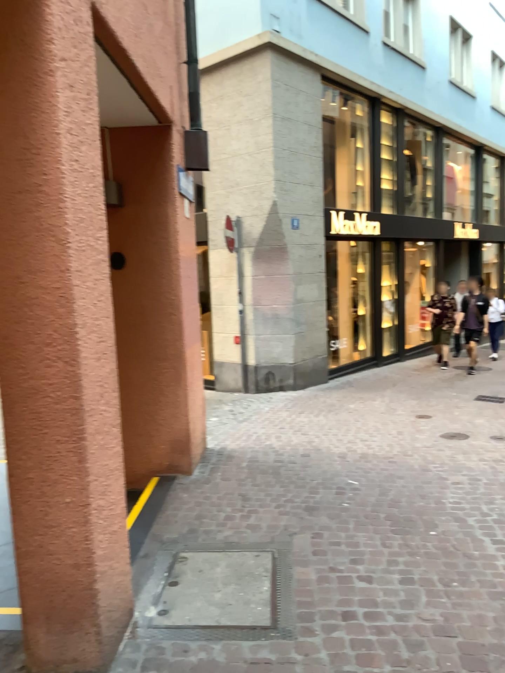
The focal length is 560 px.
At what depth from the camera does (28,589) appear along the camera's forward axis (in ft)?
6.78

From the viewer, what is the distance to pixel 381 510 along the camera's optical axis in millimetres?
3691

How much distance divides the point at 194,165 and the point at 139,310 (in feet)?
4.52

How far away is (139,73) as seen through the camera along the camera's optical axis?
116 inches

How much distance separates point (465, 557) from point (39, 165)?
279cm

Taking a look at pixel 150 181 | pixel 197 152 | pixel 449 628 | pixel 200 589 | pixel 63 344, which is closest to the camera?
pixel 63 344

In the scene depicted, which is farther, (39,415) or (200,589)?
(200,589)

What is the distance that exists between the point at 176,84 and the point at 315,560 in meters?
3.63

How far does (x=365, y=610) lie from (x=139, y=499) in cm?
179

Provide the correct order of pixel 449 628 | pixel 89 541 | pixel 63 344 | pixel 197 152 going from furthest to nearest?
1. pixel 197 152
2. pixel 449 628
3. pixel 89 541
4. pixel 63 344

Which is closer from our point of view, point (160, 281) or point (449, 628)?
point (449, 628)

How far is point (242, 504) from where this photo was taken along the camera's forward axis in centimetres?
383

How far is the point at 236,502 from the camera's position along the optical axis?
3.88m

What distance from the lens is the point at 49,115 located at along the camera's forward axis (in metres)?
1.87

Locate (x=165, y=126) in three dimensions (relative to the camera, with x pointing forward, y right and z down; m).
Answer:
(4.16, -0.64, -1.51)

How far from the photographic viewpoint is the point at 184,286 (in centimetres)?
460

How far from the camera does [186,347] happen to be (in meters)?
4.71

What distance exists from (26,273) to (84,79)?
0.68 metres

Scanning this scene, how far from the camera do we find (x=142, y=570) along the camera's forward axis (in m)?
2.93

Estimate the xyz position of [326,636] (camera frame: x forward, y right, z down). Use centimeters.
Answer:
(234, 31, 128)

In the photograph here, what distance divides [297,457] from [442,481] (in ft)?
4.00

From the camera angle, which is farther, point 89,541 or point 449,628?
point 449,628

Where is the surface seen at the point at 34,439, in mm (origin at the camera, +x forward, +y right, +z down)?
(2006, -777, 394)
